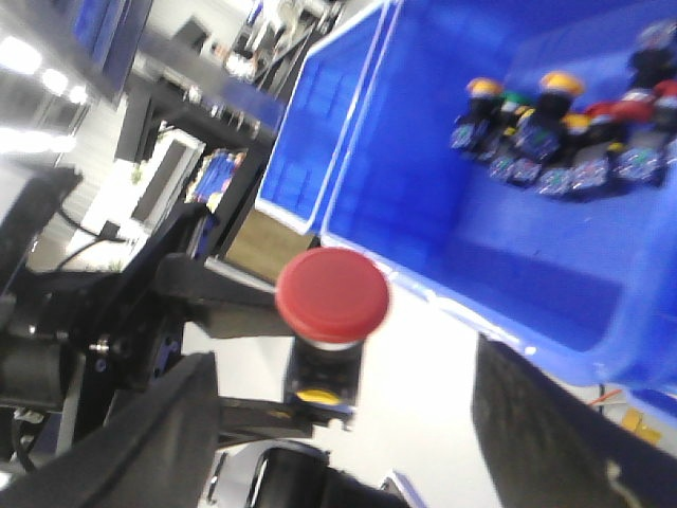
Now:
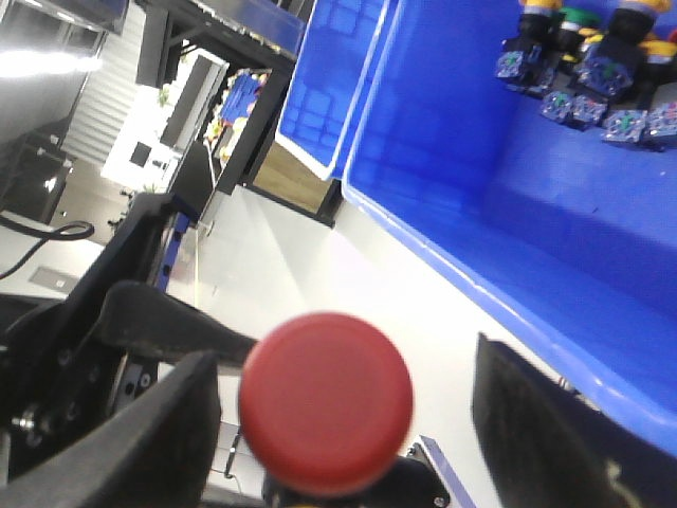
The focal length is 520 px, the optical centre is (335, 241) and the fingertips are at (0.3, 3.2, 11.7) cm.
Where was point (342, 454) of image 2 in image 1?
[345, 318]
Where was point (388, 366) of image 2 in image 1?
[375, 277]
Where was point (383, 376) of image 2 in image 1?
[371, 281]
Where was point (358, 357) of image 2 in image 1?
[355, 268]
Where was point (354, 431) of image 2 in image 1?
[353, 306]
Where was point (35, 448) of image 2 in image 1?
[101, 372]
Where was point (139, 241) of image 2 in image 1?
[176, 234]
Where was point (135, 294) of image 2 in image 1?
[183, 262]
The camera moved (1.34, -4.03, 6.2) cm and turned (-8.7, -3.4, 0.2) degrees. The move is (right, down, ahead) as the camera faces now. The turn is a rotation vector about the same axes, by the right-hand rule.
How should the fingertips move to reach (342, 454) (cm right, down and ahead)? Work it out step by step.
In image 1: (345, 318)
Lens distortion: small
Corrected for the turn = (345, 318) rotated by (8.7, 3.4, -0.2) degrees = (376, 238)
Disparity in y = 238 - 454 = -216 px
Pixels from centre = 238 - 241 = -3 px
Depth = (focal length * move down - pixels from centre * move ahead) / disparity = (520 * (-4.03) - (-3) * 6.2) / (-216) = (-2095.6 - (-18.6)) / (-216) = -2077 / (-216) = 9.6 cm
Right of the camera = (x - centre x) * depth / focal length = (342 - 335) * 9.6 / 520 = 0.1 cm
Down from the camera = (y - centre y) * depth / focal length = (454 - 241) * 9.6 / 520 = 3.9 cm
Offset = (right, down, depth) - fingertips = (0.1, 3.9, 9.6) - (0.3, 3.2, 11.7) = (-0.2, 0.7, -2.1) cm
Between the fingers? yes
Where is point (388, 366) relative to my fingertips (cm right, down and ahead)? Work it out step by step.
In image 1: (375, 277)
Lens distortion: small
Corrected for the turn = (375, 277) rotated by (8.7, 3.4, -0.2) degrees = (406, 198)
Disparity in y = 198 - 366 = -168 px
Pixels from centre = 198 - 241 = -43 px
Depth = (focal length * move down - pixels from centre * move ahead) / disparity = (520 * (-4.03) - (-43) * 6.2) / (-168) = (-2095.6 - (-266.6)) / (-168) = -1829 / (-168) = 10.9 cm
Right of the camera = (x - centre x) * depth / focal length = (388 - 335) * 10.9 / 520 = 1.1 cm
Down from the camera = (y - centre y) * depth / focal length = (366 - 241) * 10.9 / 520 = 2.6 cm
Offset = (right, down, depth) - fingertips = (1.1, 2.6, 10.9) - (0.3, 3.2, 11.7) = (0.8, -0.6, -0.8) cm
Between the fingers? yes
